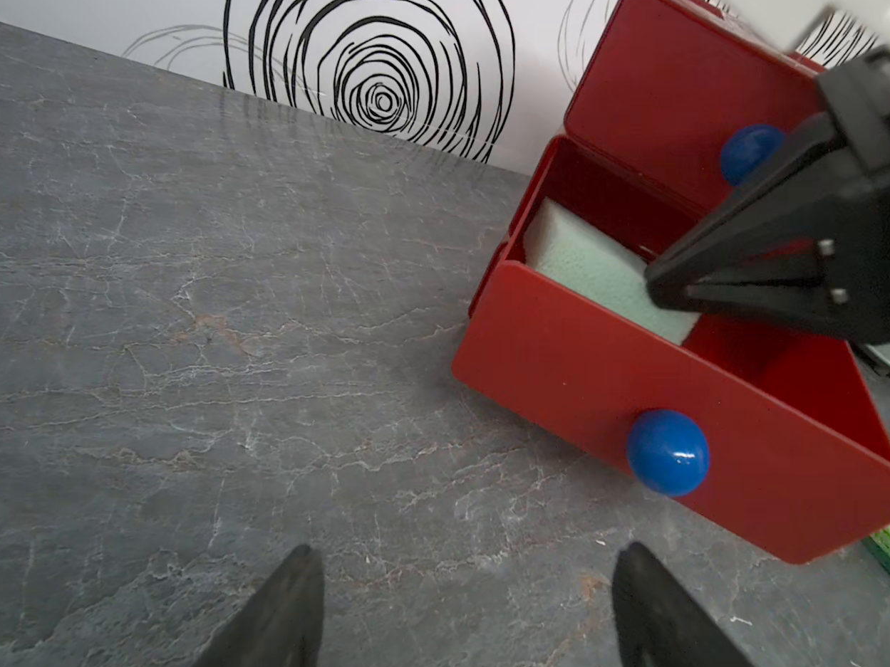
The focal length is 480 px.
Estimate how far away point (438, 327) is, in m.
0.350
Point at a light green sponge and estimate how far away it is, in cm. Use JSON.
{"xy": [572, 254], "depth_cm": 23.8}
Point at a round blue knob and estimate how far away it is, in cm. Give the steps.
Position in the image: (667, 443)
Endpoints: (656, 490), (681, 413)
Apparent span = sqrt((681 - 656)^2 + (490 - 413)^2) = 81 px
Actual span: about 2.9 cm
Distance = focal length * actual span / apparent span = 480 * 2.9 / 81 = 17.2 cm
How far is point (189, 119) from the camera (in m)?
0.410
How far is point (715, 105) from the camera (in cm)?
22.3
